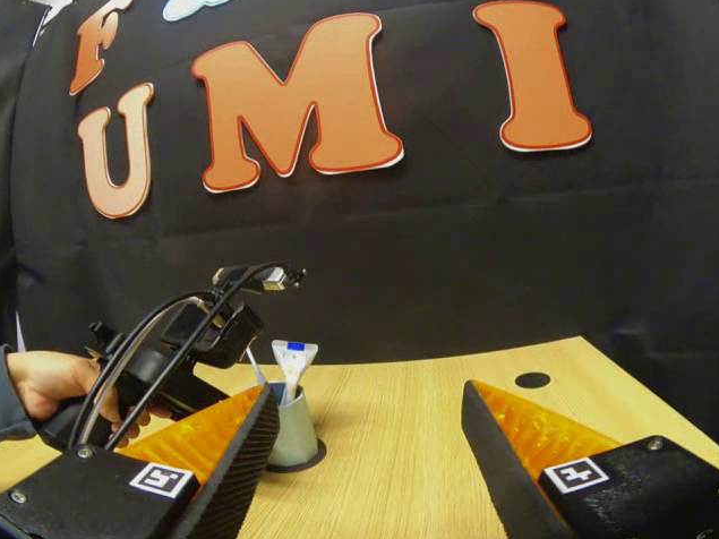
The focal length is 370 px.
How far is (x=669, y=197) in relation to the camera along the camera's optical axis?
0.417 meters

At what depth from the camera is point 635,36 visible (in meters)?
0.340

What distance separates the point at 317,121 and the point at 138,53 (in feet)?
1.691

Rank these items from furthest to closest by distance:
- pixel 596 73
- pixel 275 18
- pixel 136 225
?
1. pixel 136 225
2. pixel 275 18
3. pixel 596 73

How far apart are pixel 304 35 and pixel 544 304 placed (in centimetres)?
64.0

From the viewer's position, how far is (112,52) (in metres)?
0.569

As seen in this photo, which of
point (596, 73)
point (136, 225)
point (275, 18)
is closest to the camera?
point (596, 73)

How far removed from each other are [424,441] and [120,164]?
2.630 ft

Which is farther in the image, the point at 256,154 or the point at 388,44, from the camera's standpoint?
the point at 256,154

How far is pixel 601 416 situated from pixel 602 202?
0.352m

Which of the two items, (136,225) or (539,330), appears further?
(136,225)

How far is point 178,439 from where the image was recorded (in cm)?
9.9

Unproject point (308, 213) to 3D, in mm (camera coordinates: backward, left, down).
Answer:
(-567, 81, -100)

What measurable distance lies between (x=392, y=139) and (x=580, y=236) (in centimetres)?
33.5

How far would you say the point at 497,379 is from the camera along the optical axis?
0.474 meters

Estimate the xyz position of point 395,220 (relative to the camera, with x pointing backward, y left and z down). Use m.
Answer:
(-0.540, -0.055, -0.084)

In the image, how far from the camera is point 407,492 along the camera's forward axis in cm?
28.0

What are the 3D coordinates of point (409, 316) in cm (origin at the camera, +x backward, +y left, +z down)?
(-58.4, -8.1, 8.8)

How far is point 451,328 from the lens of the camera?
0.576 m

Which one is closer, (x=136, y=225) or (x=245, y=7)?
(x=245, y=7)

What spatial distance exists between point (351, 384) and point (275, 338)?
0.187 m

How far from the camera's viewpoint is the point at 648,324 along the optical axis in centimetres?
49.2

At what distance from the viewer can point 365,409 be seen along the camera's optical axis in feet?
1.505
